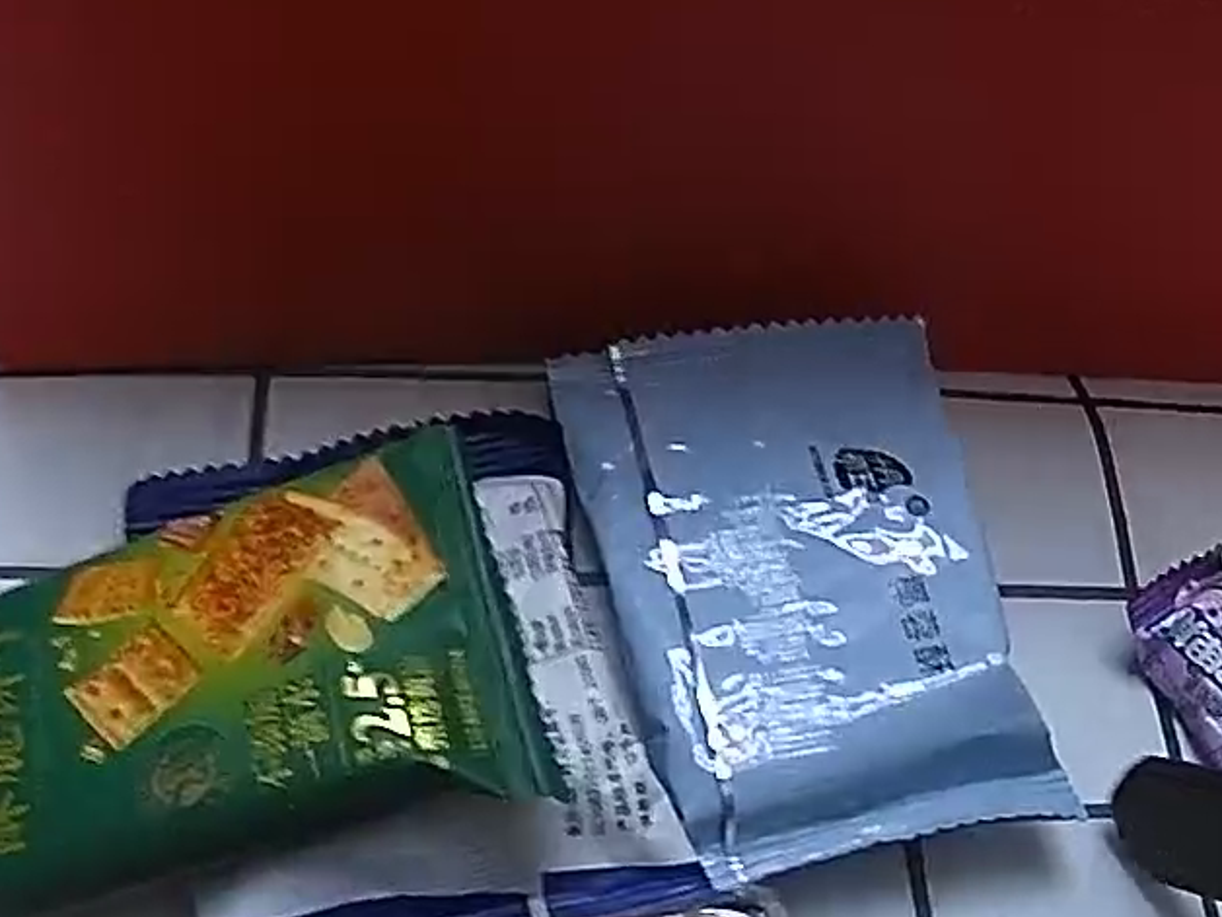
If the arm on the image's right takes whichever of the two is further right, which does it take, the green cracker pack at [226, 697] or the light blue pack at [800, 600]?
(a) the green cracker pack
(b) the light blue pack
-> (b) the light blue pack
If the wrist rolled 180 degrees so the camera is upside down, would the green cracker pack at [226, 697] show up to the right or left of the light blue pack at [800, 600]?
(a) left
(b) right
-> (b) right
